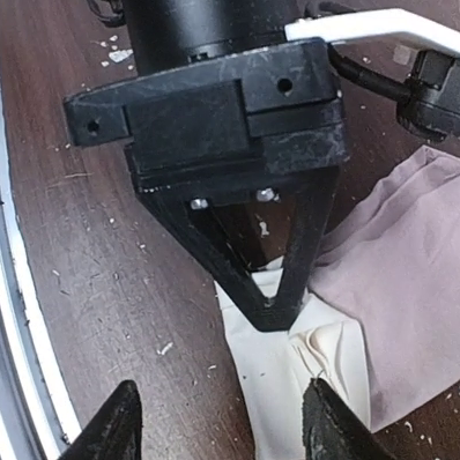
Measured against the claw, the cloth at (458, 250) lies right.
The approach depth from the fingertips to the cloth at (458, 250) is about 7.0 centimetres.
